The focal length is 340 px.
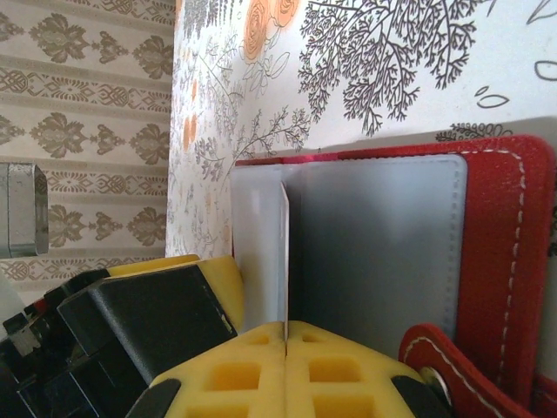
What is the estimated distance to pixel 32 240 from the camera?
0.488ft

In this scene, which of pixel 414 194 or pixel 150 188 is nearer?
pixel 414 194

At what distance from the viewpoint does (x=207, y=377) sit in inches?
2.58

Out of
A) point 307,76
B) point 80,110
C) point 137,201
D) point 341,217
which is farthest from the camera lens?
point 137,201

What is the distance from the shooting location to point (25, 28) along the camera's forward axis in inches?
18.77

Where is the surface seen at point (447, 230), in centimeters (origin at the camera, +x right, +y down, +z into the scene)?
(3.4, 0.4, 6.9)

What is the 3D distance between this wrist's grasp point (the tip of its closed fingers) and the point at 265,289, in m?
0.04

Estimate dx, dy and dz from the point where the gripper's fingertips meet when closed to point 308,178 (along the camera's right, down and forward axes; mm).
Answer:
(8, -46, 23)

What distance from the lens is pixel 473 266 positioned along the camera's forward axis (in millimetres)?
64

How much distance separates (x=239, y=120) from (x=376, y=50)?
0.410 feet

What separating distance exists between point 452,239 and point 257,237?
0.288ft

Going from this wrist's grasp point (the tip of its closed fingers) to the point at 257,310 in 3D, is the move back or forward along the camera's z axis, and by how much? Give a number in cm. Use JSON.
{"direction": "forward", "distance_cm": 5.1}

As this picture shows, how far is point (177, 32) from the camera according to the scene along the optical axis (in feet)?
1.54

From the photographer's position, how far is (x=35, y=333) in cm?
13.0

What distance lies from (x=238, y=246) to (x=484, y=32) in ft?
0.41

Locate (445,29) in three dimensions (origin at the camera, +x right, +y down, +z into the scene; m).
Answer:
(0.038, -0.041, 0.077)

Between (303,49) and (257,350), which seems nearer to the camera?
(257,350)

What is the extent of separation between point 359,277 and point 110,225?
1.841 feet

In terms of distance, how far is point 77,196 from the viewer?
0.54 meters

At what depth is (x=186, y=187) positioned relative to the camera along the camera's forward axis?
14.66 inches

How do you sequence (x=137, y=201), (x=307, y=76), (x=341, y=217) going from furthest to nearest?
(x=137, y=201)
(x=307, y=76)
(x=341, y=217)

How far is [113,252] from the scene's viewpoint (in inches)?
22.54

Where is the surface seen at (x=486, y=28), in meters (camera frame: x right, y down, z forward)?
(0.042, -0.037, 0.069)

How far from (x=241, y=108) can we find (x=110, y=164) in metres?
0.43

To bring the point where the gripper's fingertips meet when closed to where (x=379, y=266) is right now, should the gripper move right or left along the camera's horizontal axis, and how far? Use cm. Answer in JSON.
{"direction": "right", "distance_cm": 2.4}

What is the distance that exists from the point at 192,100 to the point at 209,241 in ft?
0.54

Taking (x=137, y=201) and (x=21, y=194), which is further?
(x=137, y=201)
